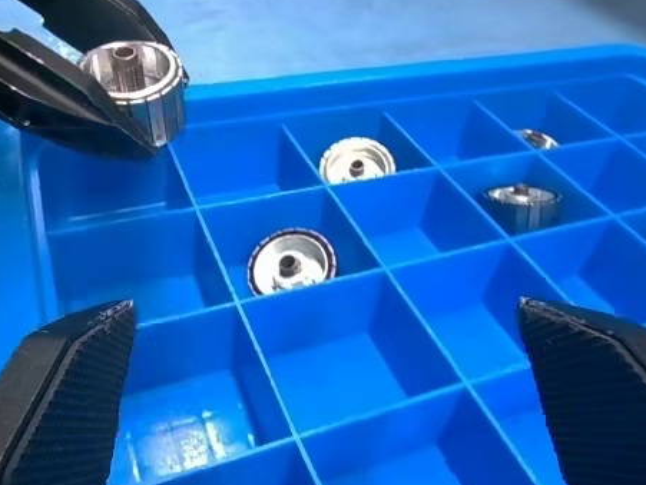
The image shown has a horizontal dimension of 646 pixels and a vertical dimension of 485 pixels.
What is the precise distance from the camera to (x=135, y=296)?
0.729 feet

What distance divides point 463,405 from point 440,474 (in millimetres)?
28

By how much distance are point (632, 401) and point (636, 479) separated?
10 mm

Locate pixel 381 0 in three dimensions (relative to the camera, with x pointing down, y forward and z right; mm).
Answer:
(-236, 563, 56)

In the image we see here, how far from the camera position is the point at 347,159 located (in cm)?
26.7

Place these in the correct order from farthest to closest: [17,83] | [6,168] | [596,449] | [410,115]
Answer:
[410,115], [6,168], [17,83], [596,449]

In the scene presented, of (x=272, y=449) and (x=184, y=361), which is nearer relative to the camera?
(x=272, y=449)

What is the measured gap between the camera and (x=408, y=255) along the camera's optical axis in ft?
0.865

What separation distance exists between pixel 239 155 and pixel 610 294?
173 millimetres

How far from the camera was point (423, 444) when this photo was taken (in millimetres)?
194

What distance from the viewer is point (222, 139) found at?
0.830 feet

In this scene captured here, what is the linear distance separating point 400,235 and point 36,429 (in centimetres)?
22.2

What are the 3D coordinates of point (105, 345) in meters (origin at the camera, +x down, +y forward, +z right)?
(0.016, 0.085, -0.034)

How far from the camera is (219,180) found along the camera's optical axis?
10.44 inches

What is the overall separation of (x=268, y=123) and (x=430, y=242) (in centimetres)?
9.3

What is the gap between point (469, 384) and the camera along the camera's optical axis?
178mm

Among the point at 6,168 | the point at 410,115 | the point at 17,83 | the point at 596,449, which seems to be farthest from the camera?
the point at 410,115

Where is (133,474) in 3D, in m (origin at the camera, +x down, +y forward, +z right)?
(0.075, 0.175, -0.061)

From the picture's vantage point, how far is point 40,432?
62 mm

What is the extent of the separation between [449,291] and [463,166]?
60mm

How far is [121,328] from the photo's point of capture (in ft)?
0.309

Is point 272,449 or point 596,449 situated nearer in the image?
point 596,449

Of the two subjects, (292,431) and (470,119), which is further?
(470,119)
